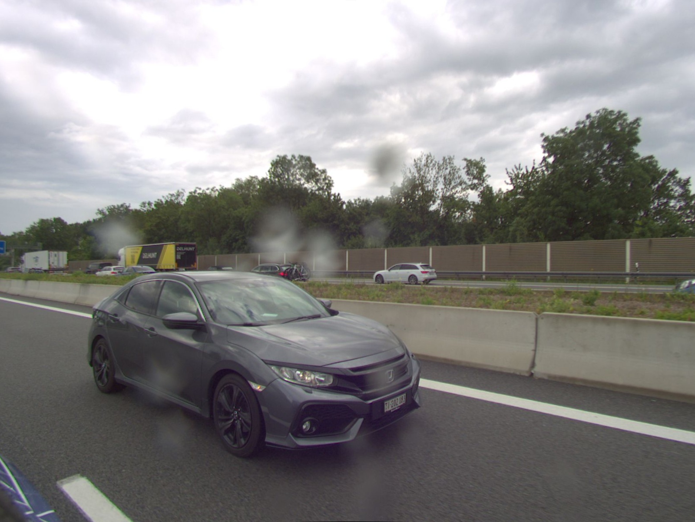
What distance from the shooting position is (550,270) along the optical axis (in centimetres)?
3141

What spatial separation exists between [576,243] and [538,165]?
11362 mm

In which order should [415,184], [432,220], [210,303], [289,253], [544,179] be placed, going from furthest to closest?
[289,253]
[415,184]
[432,220]
[544,179]
[210,303]

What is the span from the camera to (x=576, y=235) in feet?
108

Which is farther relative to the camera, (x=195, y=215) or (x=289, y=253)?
(x=195, y=215)

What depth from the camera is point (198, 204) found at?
226ft

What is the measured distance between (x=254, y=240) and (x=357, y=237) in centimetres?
1757

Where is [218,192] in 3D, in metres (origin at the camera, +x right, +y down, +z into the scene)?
(-21.17, -10.93, 71.54)

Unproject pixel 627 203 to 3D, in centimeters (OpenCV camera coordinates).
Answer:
(2097, -415, 3211)

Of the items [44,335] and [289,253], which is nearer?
[44,335]

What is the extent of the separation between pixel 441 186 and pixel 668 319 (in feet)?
145

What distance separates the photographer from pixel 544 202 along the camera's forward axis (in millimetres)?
34545

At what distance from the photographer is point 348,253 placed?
44.7 m

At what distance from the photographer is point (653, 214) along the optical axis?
1438 inches

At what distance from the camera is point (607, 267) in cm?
2892

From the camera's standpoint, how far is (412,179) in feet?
160

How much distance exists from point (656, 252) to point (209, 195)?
57.4 meters

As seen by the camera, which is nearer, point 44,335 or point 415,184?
point 44,335

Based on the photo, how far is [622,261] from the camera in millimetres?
28407

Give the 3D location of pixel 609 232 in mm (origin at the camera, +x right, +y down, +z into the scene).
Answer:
(19678, -2129, 32306)

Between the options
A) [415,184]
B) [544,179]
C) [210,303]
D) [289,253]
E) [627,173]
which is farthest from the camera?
[289,253]

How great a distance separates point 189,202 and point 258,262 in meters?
19.8

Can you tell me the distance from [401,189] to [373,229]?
1010 centimetres
